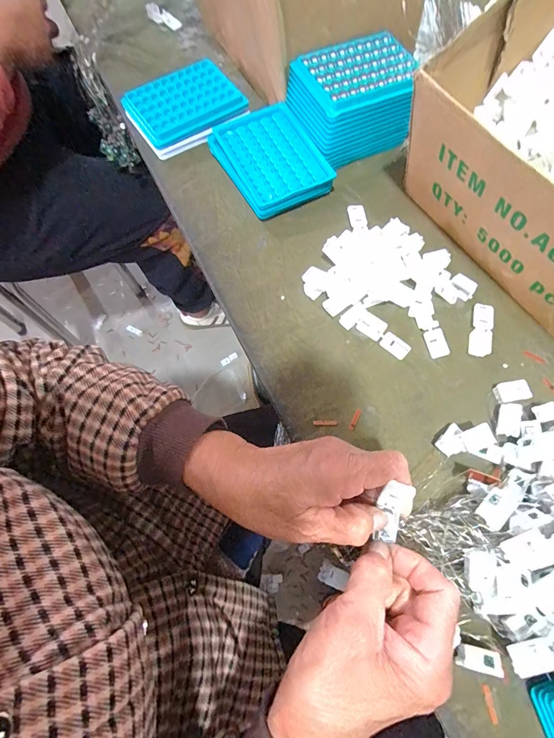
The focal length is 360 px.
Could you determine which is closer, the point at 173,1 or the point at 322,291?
the point at 322,291

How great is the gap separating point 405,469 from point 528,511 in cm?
11.4

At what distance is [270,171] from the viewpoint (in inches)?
15.78

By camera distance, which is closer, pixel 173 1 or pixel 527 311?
pixel 527 311

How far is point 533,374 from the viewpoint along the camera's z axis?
34.0cm

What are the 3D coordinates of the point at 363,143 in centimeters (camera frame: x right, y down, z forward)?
(10.1, -26.5, 41.7)

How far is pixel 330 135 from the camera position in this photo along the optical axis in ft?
1.271

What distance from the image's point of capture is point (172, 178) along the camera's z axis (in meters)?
0.422

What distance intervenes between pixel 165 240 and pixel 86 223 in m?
0.137

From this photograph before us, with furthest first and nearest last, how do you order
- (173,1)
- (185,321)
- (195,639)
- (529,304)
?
(185,321)
(173,1)
(529,304)
(195,639)

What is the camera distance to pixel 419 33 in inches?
16.64

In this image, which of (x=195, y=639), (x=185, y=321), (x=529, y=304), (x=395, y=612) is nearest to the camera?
(x=395, y=612)

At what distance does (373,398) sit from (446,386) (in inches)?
2.82

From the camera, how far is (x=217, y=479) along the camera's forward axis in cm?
24.2

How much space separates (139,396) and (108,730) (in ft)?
0.593

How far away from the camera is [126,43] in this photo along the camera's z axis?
522mm

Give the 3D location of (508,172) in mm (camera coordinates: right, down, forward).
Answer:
(173, -146, 264)

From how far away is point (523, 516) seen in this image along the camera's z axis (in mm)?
257

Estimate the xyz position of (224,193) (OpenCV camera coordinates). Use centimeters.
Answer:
(-6.1, -20.5, 41.4)

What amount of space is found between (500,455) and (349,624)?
195 millimetres

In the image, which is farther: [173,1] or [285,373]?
[173,1]

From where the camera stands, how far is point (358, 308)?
0.353 m

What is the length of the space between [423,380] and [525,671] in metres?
0.217
